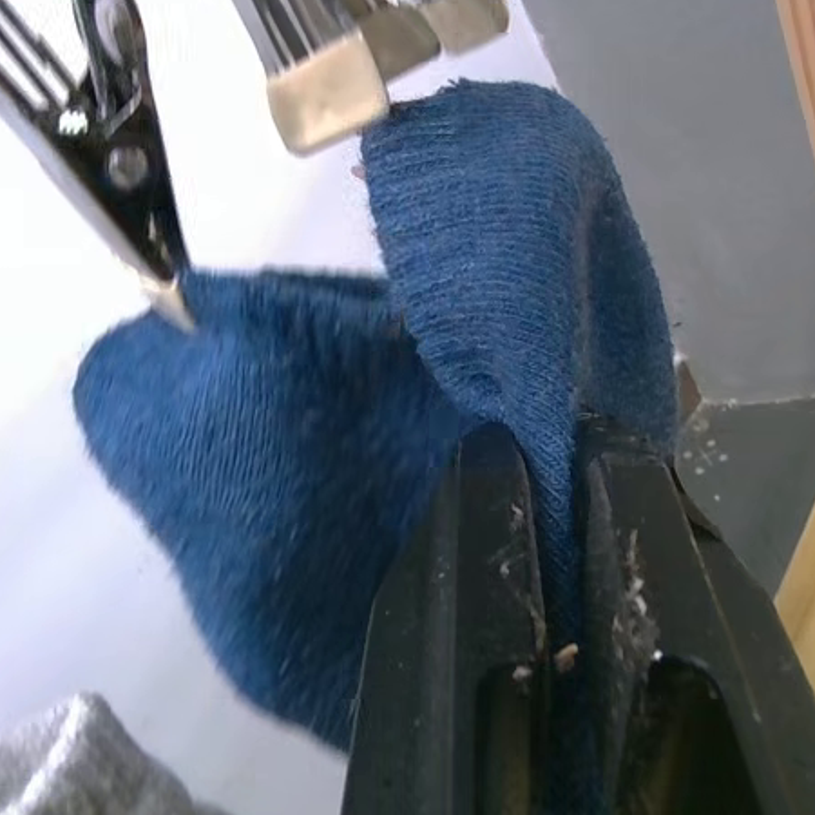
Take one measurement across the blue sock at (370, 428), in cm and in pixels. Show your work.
Real size ≈ 9.2 cm
Edges: (310, 728), (439, 94)
Size in pixels = sqrt((439 - 310)^2 + (728 - 94)^2) = 647 px
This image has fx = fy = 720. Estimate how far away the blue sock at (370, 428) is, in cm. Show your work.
Depth = focal length * real size / size in pixels = 720 * 9.2 / 647 = 10.2 cm
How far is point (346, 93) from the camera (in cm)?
9.8
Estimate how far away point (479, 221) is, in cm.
9.4
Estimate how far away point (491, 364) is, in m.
0.089
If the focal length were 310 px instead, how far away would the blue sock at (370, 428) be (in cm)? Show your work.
Depth = focal length * real size / size in pixels = 310 * 9.2 / 647 = 4.4 cm
